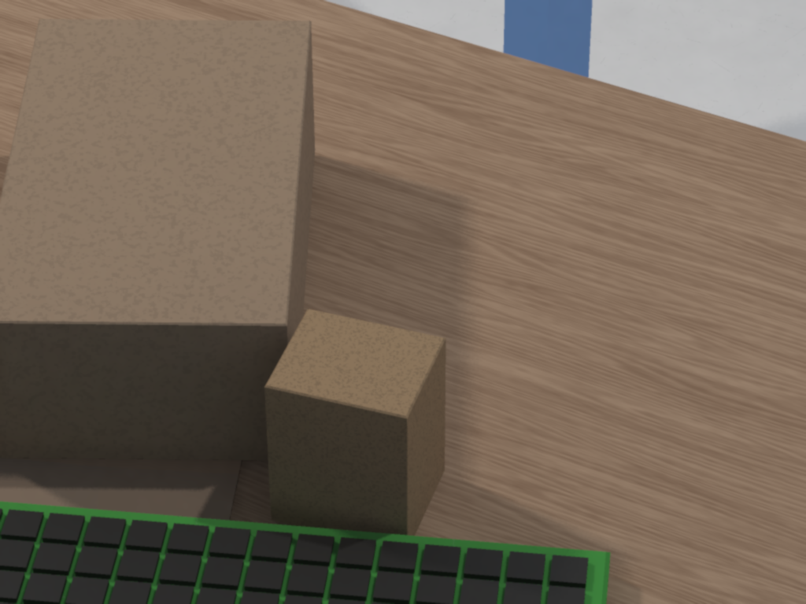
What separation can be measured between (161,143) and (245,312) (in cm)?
13.6

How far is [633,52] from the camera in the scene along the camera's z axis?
2958mm

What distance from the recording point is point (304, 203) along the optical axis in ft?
4.388

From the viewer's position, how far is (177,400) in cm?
123.3

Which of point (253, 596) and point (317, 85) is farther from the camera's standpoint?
point (317, 85)

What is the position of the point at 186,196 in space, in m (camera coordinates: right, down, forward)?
(-0.103, -0.051, 1.274)

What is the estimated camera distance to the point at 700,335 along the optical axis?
4.359 feet

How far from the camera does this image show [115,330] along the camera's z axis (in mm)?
1206

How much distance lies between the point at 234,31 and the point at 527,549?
0.343 m

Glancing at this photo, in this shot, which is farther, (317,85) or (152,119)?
(317,85)

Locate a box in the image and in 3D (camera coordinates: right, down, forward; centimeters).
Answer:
[356,425], at (-2.1, 5.5, 117.3)

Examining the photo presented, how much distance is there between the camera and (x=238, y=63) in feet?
4.455

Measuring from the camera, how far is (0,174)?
1431 mm

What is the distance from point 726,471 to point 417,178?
0.269 m

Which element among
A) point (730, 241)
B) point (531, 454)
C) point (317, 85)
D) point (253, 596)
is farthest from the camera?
point (317, 85)

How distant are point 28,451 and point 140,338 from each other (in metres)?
0.092

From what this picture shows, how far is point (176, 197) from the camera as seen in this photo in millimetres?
1273

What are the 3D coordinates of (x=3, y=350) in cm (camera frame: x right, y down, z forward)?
(-18.2, 2.2, 121.5)
